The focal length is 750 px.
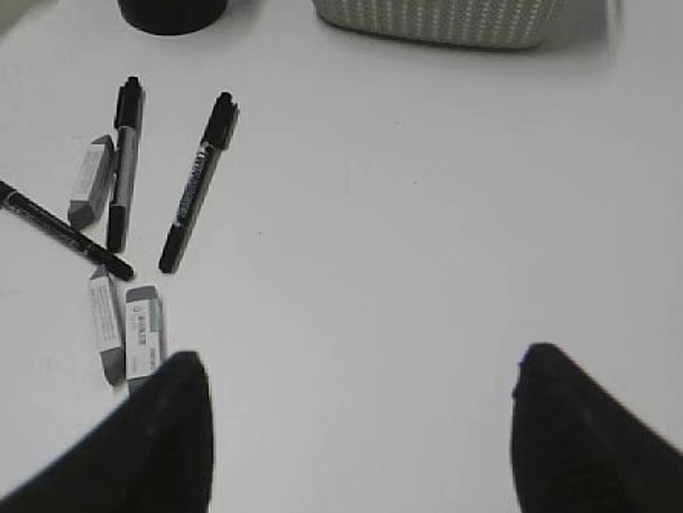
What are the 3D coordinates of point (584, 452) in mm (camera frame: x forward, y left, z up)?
(89, -29, -23)

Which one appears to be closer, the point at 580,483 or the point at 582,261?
the point at 580,483

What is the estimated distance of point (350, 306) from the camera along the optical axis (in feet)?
1.244

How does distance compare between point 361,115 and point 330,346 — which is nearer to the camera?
point 330,346

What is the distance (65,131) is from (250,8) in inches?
6.16

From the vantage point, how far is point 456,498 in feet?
1.054

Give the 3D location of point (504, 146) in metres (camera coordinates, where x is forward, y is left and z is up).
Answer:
(0.444, -0.097, 0.065)

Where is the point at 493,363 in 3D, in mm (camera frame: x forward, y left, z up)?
(359, -73, -51)

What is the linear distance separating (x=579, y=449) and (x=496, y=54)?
439 millimetres

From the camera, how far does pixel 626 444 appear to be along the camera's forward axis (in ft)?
0.287

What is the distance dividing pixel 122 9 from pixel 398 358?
0.315 meters

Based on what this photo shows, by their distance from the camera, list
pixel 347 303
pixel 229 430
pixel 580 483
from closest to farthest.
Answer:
pixel 580 483
pixel 229 430
pixel 347 303

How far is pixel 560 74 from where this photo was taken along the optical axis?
0.481 m

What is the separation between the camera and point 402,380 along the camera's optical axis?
0.354m

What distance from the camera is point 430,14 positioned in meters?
0.477

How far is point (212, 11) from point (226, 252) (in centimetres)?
19.8

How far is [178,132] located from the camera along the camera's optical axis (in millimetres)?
454

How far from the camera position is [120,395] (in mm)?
354

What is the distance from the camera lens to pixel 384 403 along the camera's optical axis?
34.8 cm

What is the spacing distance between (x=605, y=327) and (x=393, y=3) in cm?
24.4

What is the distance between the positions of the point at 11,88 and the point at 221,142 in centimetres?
14.2

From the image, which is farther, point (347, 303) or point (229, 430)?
point (347, 303)

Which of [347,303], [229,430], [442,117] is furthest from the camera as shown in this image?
[442,117]
